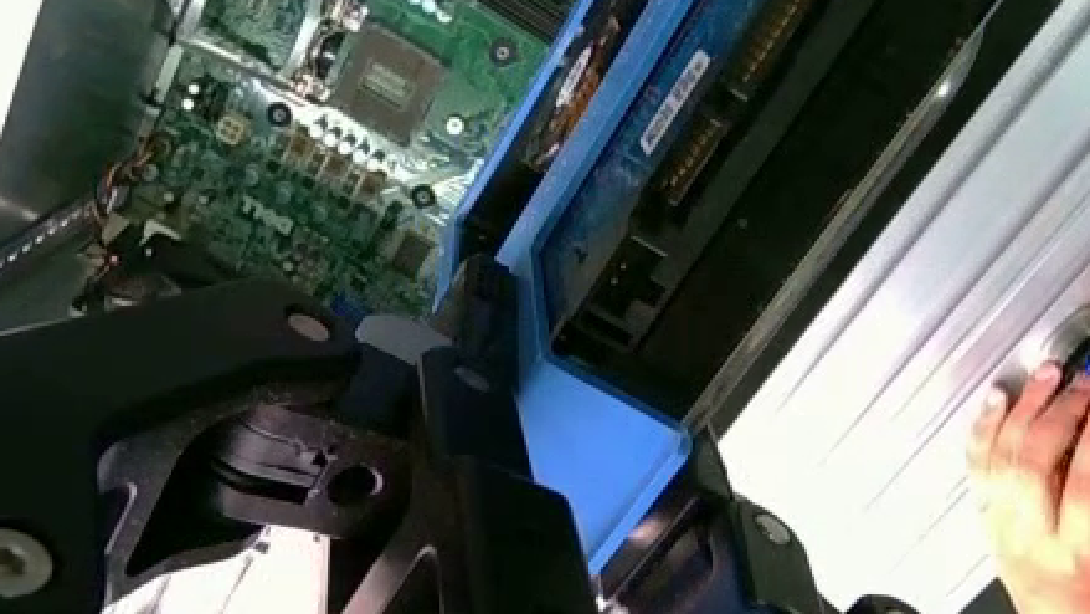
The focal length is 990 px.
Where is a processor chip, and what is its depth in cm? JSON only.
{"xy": [391, 80], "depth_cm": 44.1}
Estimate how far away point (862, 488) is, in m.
0.547
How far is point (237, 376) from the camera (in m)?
0.096
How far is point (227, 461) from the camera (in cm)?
10.4
